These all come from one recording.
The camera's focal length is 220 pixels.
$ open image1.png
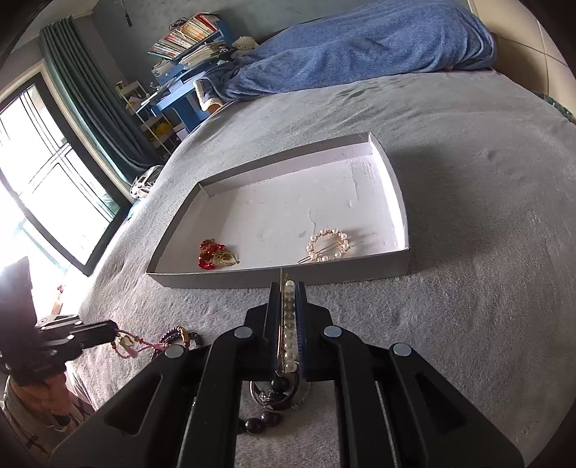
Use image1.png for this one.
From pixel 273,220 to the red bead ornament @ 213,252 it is 0.083 metres.
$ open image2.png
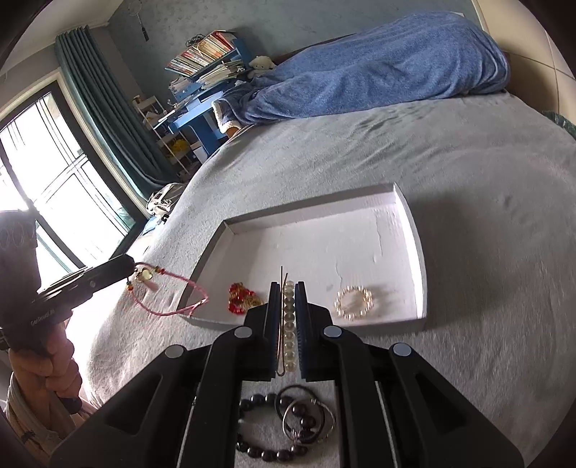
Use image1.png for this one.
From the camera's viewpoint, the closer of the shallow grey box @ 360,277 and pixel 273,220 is the shallow grey box @ 360,277.
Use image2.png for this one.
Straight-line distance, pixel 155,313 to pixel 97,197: 1.945 metres.
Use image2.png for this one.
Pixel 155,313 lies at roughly 0.330 metres from the camera.
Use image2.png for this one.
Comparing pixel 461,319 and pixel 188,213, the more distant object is pixel 188,213.
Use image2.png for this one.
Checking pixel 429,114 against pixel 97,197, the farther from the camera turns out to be pixel 97,197.
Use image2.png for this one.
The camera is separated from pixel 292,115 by 0.871 metres.
